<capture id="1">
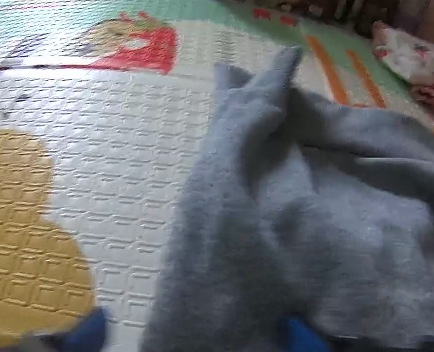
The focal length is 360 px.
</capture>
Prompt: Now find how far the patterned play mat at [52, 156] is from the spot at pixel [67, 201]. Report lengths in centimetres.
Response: about 4.8 centimetres

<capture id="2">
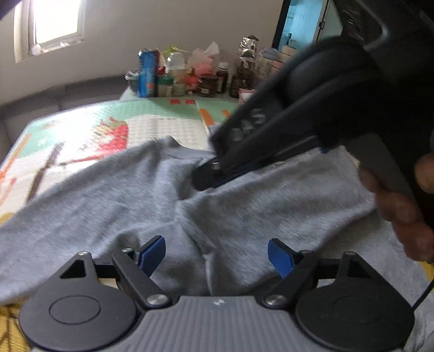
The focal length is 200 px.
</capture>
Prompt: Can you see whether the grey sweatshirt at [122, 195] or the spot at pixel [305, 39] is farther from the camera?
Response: the spot at pixel [305, 39]

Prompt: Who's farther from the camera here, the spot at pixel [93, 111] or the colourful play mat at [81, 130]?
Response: the spot at pixel [93, 111]

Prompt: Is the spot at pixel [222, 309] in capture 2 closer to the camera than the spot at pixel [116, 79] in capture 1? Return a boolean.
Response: true

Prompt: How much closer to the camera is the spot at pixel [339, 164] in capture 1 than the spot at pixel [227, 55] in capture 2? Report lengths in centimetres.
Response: 43.7 centimetres

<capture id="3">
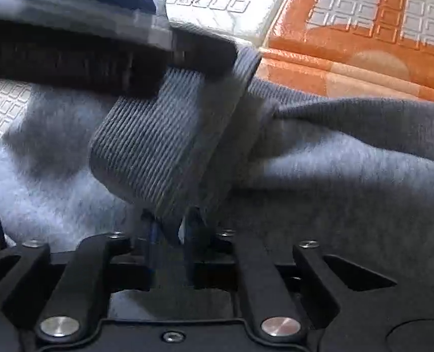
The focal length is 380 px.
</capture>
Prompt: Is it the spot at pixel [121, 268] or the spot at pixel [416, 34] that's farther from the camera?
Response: the spot at pixel [416, 34]

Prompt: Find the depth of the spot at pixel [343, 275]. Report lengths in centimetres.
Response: about 8.4 centimetres

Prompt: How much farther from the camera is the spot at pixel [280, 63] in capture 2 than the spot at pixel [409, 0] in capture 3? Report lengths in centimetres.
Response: 44.9 centimetres

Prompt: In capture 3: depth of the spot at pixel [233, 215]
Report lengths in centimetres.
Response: about 16.4 centimetres

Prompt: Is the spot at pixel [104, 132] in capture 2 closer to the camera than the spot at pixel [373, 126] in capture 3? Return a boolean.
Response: false

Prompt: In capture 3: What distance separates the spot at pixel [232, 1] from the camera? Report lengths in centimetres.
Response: about 27.4 centimetres

